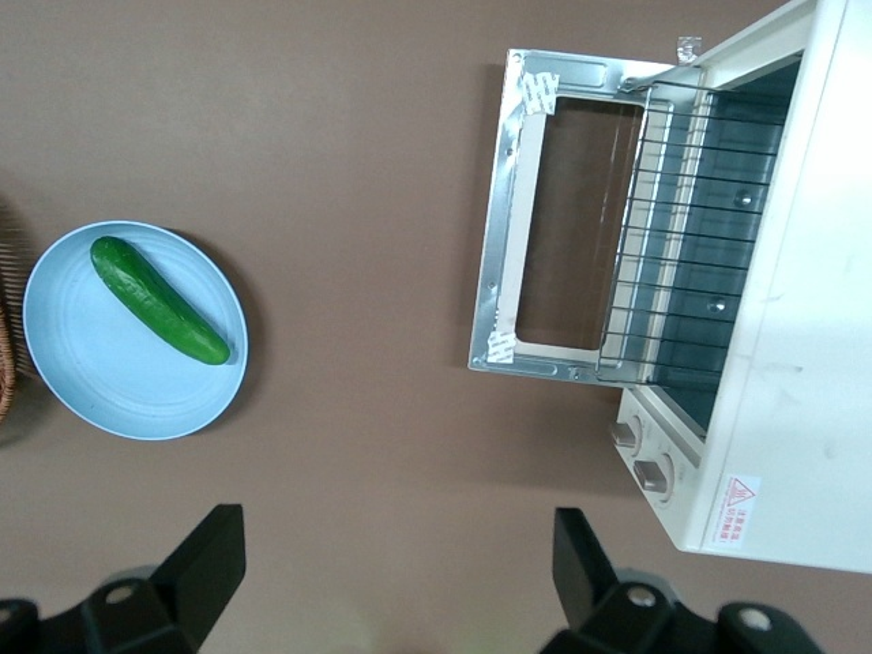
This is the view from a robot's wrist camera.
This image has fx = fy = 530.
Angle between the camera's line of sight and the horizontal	76 deg
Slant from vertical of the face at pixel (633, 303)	72 deg
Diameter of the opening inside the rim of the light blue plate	211 mm
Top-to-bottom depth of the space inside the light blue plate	23 mm
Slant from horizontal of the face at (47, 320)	30 deg
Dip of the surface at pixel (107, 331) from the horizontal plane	2 deg
